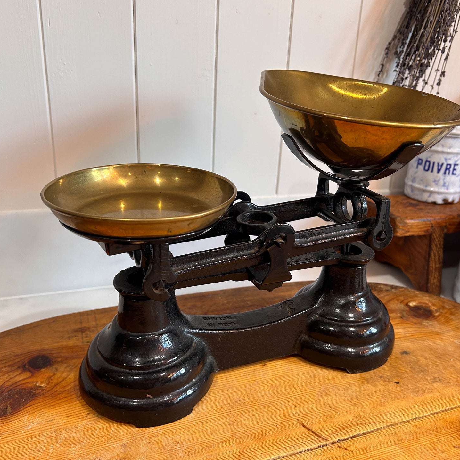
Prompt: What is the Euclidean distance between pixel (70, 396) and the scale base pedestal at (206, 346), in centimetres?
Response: roughly 13.3cm

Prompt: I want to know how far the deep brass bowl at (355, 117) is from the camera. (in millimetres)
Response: roughly 718mm

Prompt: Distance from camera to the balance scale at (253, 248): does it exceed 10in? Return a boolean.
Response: true

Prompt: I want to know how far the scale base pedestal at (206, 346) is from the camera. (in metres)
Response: roughly 0.697m

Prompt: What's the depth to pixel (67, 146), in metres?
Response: roughly 0.843m

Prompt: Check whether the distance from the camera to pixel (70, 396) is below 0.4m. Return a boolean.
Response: false

